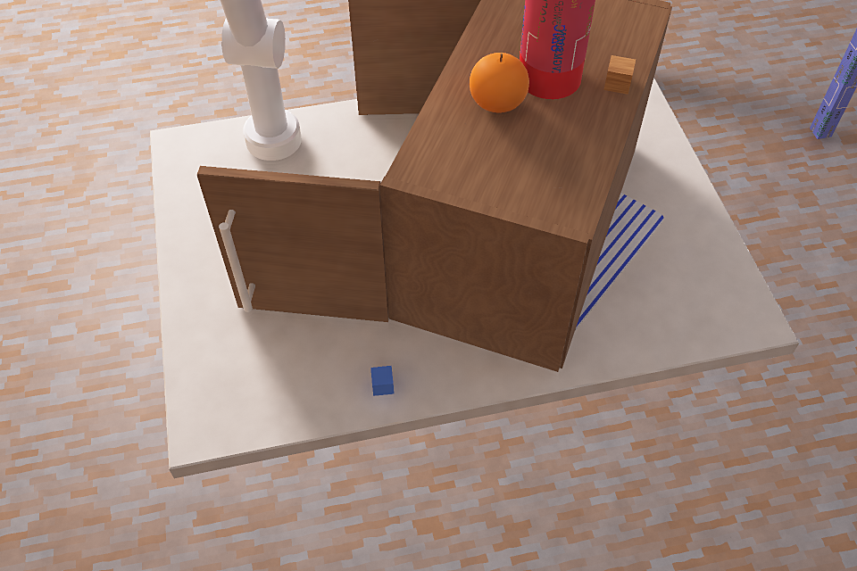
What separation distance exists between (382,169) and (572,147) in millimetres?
410

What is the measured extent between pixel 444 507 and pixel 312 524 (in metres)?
0.28

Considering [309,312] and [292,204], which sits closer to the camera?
[292,204]

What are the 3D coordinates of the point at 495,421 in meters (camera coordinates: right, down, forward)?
(0.150, 0.307, 2.019)

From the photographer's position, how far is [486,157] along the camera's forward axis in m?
1.00

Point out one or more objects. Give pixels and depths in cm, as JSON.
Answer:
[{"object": "block", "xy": [382, 380], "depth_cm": 110.5}]

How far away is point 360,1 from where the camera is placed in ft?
4.06

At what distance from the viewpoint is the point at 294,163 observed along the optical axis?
1.35m

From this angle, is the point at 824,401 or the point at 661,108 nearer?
the point at 661,108

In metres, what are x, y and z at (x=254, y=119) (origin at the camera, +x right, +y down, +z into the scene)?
(-0.255, -0.245, 1.317)

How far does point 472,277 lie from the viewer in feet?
3.44

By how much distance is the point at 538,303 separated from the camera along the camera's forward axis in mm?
1040

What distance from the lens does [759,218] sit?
93.09 inches

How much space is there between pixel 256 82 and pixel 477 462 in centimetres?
103.7

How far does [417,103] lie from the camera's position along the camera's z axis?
139.4 cm

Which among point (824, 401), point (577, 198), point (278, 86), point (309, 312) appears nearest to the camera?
point (577, 198)

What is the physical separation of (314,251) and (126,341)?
1.24m

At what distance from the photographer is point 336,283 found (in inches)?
44.23
